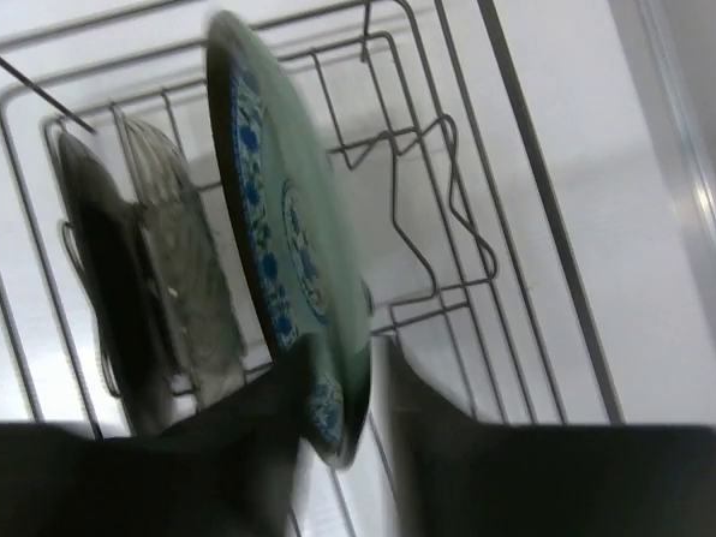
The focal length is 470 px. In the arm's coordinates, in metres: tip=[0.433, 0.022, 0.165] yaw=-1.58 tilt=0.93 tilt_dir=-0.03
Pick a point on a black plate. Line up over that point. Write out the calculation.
Black plate: at (96, 275)
Spot straight below the gripper: (346, 345)
Error right in the image ~ -0.080 m
Error up in the image ~ 0.022 m
Image right, in the arm's axes = (cos(yaw), sin(yaw)) = (cos(-1.58), sin(-1.58)) = (-0.009, -1.000)
Image up, in the arm's axes = (-sin(yaw), cos(yaw)) = (1.000, -0.009)
Move = error right * image right + error up * image up = -0.080 * (-0.009, -1.000) + 0.022 * (1.000, -0.009) = (0.023, 0.080) m
New position = tip + move = (0.433, 0.022) + (0.023, 0.080) = (0.456, 0.102) m
Length of the move = sqrt(0.023**2 + 0.080**2) = 0.083 m
Already lined up (within 0.02 m)? 0.083 >= 0.02, so no
